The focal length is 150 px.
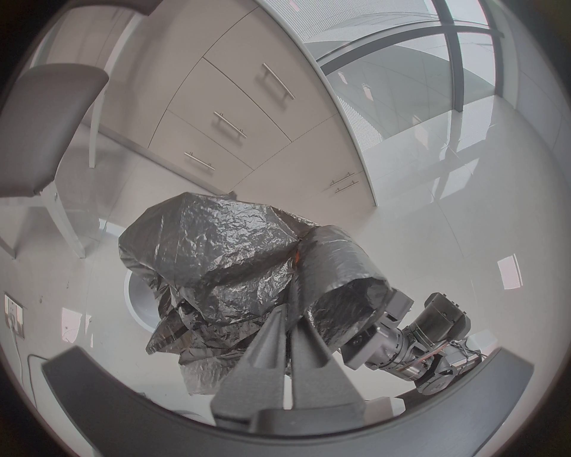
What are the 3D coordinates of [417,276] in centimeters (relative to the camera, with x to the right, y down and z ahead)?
(80.0, 28.8, 71.7)

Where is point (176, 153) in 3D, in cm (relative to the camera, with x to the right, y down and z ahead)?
(-46.9, -32.5, 54.0)

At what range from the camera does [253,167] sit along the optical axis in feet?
2.233

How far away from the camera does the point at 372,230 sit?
1.001 metres

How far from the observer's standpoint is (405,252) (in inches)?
31.95

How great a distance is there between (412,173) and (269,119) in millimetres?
1101

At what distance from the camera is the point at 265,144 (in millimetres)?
579

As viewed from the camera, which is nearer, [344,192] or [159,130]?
[159,130]

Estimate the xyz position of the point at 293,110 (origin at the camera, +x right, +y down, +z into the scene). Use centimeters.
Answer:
(3.1, -42.2, 46.6)

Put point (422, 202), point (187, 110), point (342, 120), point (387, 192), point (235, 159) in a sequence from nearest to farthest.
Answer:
point (187, 110) → point (342, 120) → point (235, 159) → point (422, 202) → point (387, 192)

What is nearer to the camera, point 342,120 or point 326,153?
point 342,120

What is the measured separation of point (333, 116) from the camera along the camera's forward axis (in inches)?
19.35

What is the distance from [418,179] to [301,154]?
93.2cm

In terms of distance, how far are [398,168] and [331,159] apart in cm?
76.0

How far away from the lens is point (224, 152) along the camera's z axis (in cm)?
58.6

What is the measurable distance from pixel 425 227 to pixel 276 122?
41.07 inches

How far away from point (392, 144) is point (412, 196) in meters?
0.562

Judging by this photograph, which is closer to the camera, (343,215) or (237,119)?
(237,119)

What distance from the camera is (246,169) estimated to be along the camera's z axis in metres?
0.682

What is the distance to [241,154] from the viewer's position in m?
0.610

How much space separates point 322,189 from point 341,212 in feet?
1.076

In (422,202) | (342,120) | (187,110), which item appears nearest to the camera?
(187,110)

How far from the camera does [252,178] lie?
0.740 meters
